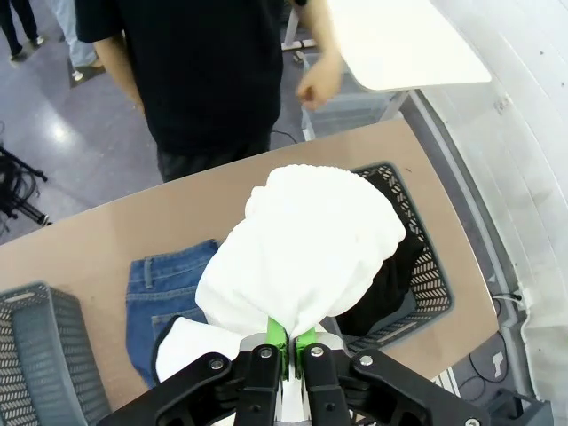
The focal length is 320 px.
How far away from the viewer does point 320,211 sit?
141mm

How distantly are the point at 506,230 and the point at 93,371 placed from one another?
6.504 ft

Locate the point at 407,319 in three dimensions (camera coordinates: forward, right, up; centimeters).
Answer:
(57.0, 24.2, -20.4)

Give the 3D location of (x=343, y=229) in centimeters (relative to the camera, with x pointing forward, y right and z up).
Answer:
(13.7, 2.6, -0.7)

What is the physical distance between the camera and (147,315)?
0.530 meters

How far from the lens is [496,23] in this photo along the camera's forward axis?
117.3 cm

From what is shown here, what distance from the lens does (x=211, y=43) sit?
0.511 metres

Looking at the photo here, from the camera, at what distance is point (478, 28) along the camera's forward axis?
4.260 ft

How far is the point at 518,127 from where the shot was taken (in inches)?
50.98

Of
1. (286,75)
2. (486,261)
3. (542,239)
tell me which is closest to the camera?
(542,239)

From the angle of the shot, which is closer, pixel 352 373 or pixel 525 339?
pixel 352 373

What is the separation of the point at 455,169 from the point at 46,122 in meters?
2.643

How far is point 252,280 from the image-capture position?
0.425 ft

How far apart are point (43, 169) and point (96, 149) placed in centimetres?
37.4

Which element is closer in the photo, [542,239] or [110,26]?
[110,26]

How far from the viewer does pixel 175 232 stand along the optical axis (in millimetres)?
616

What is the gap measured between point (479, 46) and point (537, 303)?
58.18 inches

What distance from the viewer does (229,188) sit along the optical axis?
2.156 ft

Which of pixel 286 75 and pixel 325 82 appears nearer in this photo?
pixel 325 82

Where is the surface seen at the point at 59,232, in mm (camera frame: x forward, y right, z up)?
(585, -491, -40)

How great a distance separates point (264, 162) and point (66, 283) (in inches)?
19.80

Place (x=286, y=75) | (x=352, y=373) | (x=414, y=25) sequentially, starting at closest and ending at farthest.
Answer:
1. (x=352, y=373)
2. (x=414, y=25)
3. (x=286, y=75)

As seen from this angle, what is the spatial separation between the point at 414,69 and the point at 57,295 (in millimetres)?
1070
